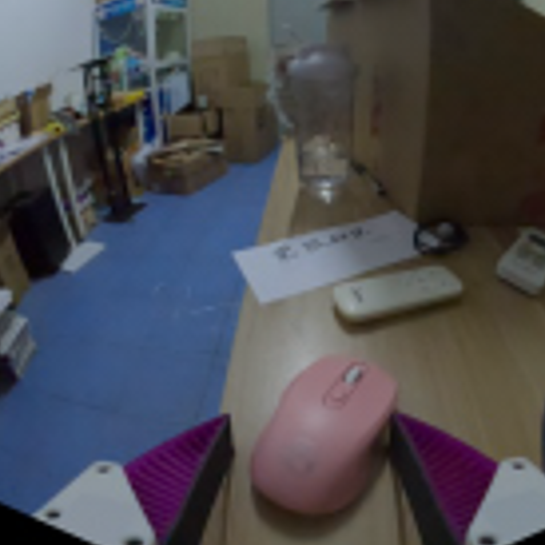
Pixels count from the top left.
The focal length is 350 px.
**Let me know the depth of pixel column 543, row 419.**
169 millimeters

**Let me know the depth of pixel column 149, row 157.**
2508 millimeters

**Let me know the depth of pixel column 173, row 41.**
2799 millimeters

**Let me know the depth of pixel column 280, row 535.**
144 millimeters

**Let me know the depth of pixel column 272, row 539.**
142 millimeters

